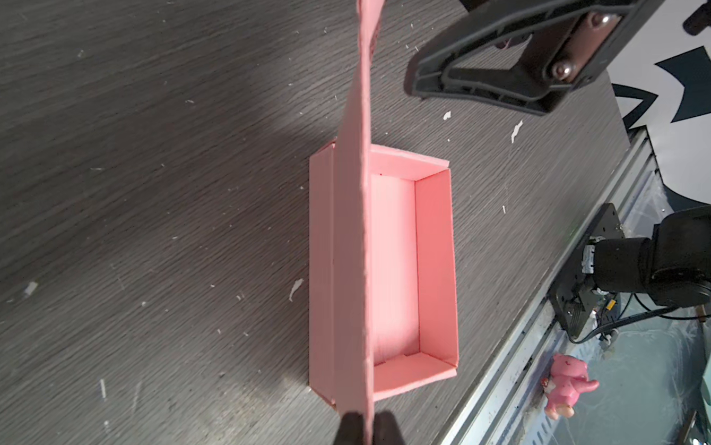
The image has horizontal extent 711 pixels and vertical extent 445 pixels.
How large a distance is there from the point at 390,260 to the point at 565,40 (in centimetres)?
18.5

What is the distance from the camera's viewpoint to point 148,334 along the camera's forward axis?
19.7 centimetres

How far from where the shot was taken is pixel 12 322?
0.169m

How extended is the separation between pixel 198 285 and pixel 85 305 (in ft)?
0.174

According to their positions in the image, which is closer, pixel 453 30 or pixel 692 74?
pixel 453 30

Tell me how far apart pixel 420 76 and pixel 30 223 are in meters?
0.192

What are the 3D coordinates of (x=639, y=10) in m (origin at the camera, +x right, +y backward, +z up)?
(0.097, -0.120, 0.068)

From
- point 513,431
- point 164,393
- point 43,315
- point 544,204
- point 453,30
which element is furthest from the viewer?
point 544,204

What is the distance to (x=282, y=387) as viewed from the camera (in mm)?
233

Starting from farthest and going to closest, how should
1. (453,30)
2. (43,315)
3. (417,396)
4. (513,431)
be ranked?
1. (513,431)
2. (417,396)
3. (43,315)
4. (453,30)

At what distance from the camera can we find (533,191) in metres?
0.409

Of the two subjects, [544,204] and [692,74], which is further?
[692,74]

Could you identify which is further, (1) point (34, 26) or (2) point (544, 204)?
(2) point (544, 204)

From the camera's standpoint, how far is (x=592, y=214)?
480 mm

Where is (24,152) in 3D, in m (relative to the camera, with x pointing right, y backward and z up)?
(-0.159, -0.177, 0.031)

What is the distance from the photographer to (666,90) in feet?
1.831

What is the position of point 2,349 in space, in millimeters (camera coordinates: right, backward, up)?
(-161, -167, -55)

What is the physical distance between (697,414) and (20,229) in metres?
0.920

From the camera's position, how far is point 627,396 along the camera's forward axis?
19.03 inches

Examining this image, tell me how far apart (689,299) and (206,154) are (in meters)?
0.464

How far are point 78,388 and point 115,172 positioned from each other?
0.104 meters

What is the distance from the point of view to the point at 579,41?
0.133m

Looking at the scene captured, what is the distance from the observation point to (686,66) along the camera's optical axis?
0.527 meters
